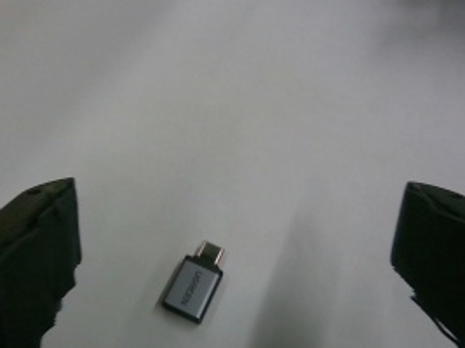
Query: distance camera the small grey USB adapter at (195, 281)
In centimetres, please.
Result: 12.5cm.
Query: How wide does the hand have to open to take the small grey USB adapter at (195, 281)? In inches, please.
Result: 0.5in.
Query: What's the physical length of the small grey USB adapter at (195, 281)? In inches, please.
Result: 1.0in.
